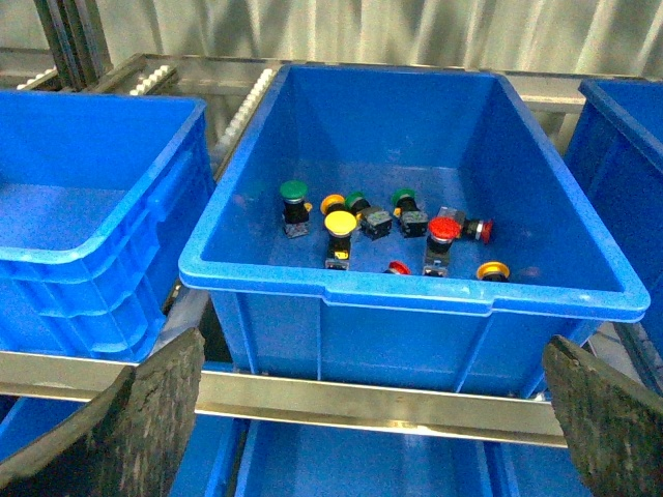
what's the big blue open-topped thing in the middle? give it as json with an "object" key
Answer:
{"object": "plastic bin"}
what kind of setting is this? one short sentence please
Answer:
it looks like a workstation or rack with open bins resting on metal rails.
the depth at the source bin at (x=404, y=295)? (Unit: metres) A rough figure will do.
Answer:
0.30 m
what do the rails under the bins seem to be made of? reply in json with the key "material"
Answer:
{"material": "metal"}
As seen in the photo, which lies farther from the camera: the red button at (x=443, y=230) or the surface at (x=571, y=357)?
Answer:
the red button at (x=443, y=230)
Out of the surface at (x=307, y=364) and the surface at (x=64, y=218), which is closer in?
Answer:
the surface at (x=307, y=364)
